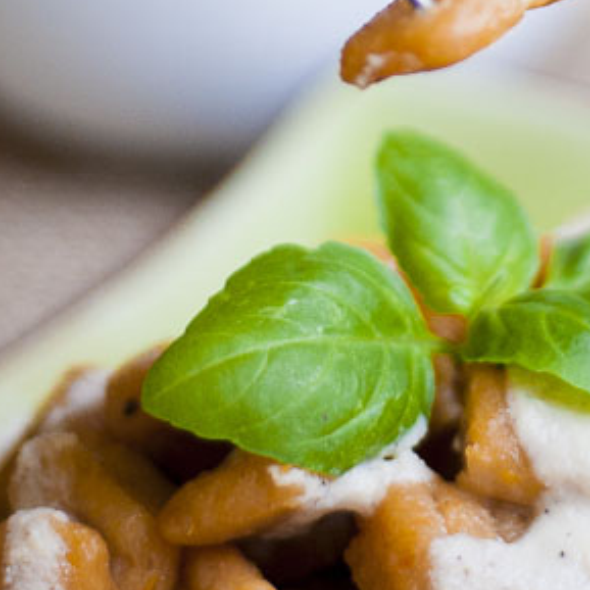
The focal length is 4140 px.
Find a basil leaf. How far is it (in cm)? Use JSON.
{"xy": [301, 358], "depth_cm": 41.4}
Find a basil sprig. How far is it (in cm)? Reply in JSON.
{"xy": [476, 272], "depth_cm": 44.4}
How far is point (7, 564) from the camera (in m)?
0.415
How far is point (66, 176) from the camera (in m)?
0.573
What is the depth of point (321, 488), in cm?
41.6
